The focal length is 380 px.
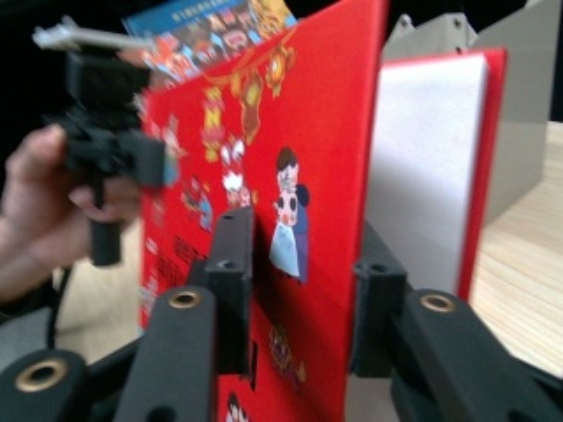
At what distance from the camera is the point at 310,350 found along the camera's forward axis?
0.279ft

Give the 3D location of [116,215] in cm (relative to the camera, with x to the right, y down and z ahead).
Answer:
(-12.1, 0.3, 27.2)

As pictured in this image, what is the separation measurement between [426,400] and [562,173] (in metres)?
0.412

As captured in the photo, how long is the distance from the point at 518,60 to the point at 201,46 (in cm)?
34.2

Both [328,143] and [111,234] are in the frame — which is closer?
[328,143]

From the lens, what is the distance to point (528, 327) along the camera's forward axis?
0.267m

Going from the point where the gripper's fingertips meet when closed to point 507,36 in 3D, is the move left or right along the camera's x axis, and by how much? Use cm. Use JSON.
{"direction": "right", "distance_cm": 15.5}

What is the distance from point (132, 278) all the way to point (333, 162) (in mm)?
413

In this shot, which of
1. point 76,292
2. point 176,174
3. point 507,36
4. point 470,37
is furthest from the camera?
point 76,292

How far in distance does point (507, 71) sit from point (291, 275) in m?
0.279

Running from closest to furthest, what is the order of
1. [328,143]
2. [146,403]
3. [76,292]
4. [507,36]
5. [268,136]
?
1. [146,403]
2. [328,143]
3. [268,136]
4. [507,36]
5. [76,292]

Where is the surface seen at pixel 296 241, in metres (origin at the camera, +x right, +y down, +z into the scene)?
(0.003, 0.007, 0.089)

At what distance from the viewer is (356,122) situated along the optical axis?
2.78 inches

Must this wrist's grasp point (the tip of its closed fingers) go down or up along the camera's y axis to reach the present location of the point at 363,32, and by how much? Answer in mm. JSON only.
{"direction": "up", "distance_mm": 37}

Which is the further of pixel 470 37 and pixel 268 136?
pixel 470 37

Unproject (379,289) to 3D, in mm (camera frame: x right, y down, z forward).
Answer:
(18, 15, 72)

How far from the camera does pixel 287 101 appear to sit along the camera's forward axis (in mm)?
88

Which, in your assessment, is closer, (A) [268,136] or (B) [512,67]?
(A) [268,136]

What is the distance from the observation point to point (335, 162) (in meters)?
0.076

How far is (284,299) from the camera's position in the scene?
3.71 inches

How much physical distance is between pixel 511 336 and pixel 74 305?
42.1 cm

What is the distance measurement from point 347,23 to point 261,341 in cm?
8.2

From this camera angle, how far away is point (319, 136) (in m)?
0.080

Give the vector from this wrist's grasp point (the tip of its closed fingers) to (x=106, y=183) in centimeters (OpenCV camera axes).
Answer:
(-11.8, -2.5, 13.6)

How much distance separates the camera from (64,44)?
0.239 m

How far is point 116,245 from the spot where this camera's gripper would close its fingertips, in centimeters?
21.8

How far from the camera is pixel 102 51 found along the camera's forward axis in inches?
10.08
